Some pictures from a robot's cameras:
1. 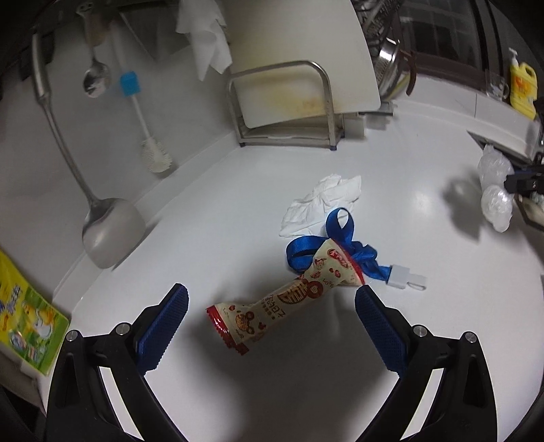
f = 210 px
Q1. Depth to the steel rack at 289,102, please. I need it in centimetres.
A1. About 33.0 cm

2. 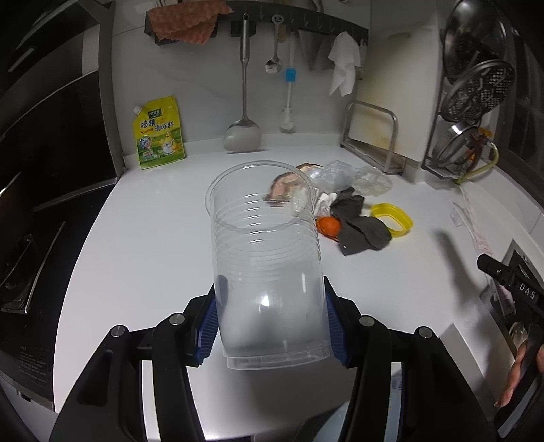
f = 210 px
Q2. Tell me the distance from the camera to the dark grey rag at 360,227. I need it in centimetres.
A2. About 24.9 cm

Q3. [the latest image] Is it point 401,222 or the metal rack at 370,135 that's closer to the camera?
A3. Point 401,222

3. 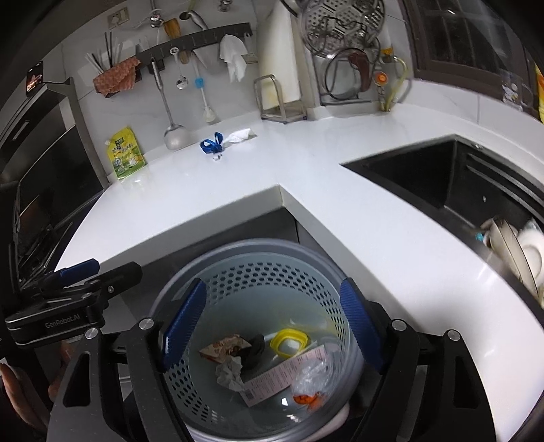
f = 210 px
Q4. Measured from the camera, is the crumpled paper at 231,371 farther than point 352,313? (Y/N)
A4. Y

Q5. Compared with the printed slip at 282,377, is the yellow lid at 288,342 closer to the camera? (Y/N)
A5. N

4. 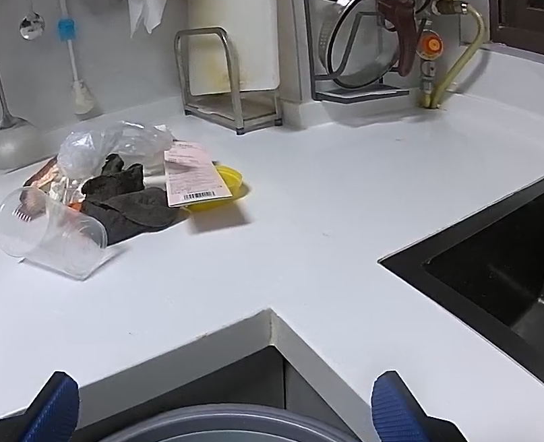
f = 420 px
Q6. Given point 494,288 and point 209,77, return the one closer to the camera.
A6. Point 494,288

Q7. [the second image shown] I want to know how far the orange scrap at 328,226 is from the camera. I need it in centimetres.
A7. About 27.1 cm

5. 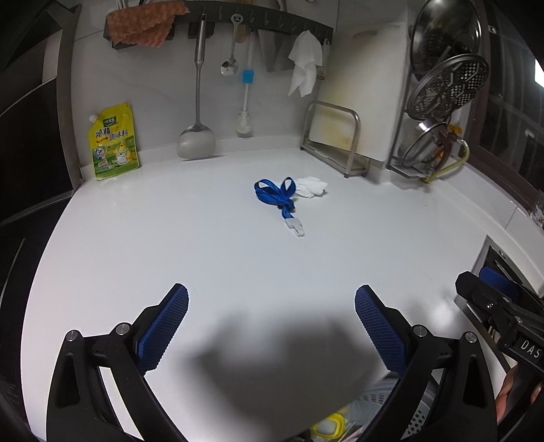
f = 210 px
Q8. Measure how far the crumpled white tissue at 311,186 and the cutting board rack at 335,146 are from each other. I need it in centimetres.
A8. About 21.0 cm

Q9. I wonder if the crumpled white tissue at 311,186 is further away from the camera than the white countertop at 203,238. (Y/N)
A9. Y

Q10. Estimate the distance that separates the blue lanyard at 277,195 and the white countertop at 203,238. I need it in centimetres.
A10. About 14.1 cm

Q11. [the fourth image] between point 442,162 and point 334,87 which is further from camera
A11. Point 334,87

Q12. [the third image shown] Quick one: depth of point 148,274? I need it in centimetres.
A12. About 27.7 cm

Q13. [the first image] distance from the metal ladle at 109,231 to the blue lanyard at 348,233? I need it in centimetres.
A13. About 26.5 cm

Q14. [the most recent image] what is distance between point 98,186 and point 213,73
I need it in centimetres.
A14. About 39.0 cm

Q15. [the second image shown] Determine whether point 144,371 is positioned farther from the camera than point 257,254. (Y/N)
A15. Y

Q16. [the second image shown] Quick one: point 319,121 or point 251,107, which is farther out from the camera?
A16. Point 319,121

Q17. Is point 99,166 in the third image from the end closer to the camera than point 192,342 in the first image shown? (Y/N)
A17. N

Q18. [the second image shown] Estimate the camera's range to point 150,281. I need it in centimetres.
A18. About 21.1 cm

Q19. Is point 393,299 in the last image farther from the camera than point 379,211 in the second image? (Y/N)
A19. N

